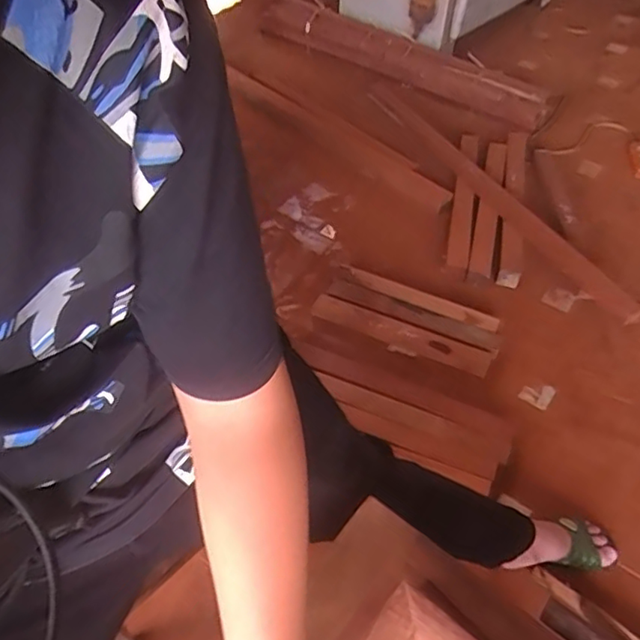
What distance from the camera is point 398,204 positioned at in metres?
1.711

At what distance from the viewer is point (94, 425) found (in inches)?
14.67

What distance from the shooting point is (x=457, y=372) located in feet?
4.279

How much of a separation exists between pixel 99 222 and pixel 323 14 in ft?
8.072

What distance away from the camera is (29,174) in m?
0.228

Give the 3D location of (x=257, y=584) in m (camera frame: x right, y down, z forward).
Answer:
(-0.039, 0.163, 0.356)

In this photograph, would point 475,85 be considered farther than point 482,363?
Yes

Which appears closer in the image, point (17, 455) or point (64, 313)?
point (64, 313)

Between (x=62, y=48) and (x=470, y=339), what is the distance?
1240 millimetres

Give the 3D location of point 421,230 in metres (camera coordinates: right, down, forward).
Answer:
(0.289, -0.255, 1.648)

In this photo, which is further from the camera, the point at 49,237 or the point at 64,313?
the point at 64,313

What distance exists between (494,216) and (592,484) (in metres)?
0.773

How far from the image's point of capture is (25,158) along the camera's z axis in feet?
0.736

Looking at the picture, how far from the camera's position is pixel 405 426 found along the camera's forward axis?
47.44 inches

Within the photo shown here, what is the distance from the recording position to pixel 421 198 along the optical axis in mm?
1673

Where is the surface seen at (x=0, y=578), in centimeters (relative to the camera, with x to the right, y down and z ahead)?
(-19.6, 15.9, 35.4)

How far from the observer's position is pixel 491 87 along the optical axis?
6.857 ft

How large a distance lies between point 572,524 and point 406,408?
37.4cm

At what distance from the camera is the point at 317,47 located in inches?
92.06

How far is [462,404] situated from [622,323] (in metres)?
0.440

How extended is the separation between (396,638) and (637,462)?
901mm

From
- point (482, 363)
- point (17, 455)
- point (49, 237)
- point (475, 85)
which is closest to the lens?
point (49, 237)

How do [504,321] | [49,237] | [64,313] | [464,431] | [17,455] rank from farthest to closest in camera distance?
[504,321], [464,431], [17,455], [64,313], [49,237]
